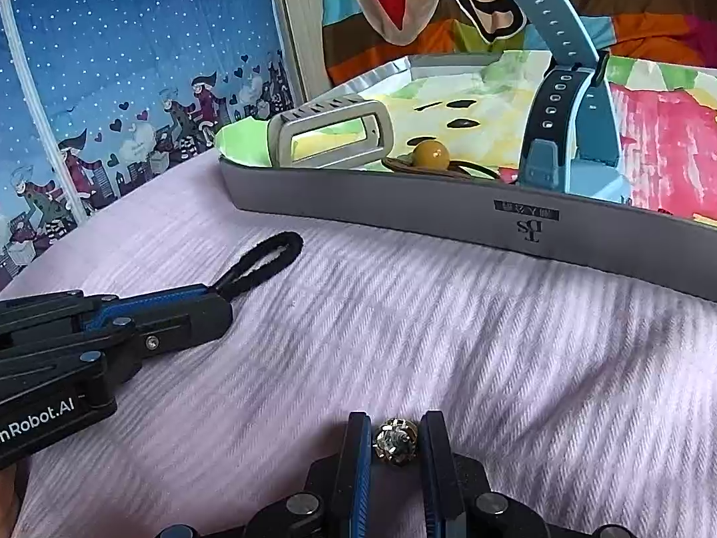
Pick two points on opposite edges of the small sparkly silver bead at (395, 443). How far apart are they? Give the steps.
True span: about 1.3 cm
Edges: (389, 463), (404, 419)
Apparent span = sqrt((404 - 389)^2 + (463 - 419)^2) = 46 px
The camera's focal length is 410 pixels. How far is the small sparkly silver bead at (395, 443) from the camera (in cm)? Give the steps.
Distance = focal length * true span / apparent span = 410 * 1.3 / 46 = 11.6 cm
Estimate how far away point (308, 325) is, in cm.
14.3
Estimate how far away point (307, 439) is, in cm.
11.5
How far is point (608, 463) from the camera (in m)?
0.083
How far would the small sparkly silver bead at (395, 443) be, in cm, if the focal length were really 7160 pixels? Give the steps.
Distance = focal length * true span / apparent span = 7160 * 1.3 / 46 = 202.3 cm
